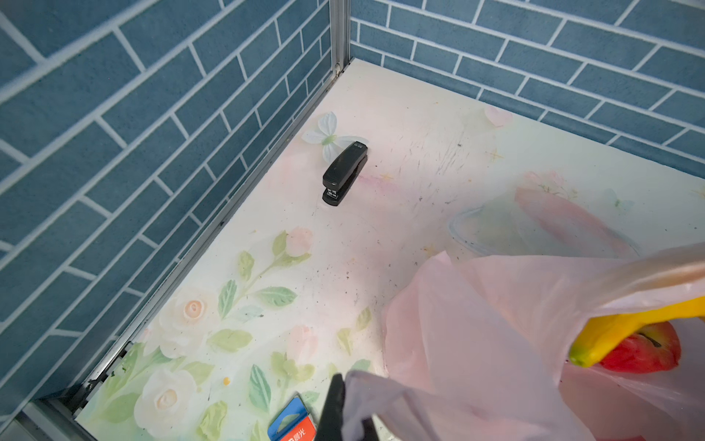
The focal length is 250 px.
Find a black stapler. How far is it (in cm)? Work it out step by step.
Location: (346, 173)
Opposite edges: (324, 201), (361, 142)
Apparent size = √((361 - 324)² + (201 - 142)²) = 70 px
Physical size ≈ 10.7 cm
Distance = focal length × physical size / apparent size = 250 × 10.7 / 70 = 38.2 cm
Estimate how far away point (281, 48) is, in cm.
41.6
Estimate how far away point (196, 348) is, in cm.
30.9
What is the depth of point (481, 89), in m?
0.502
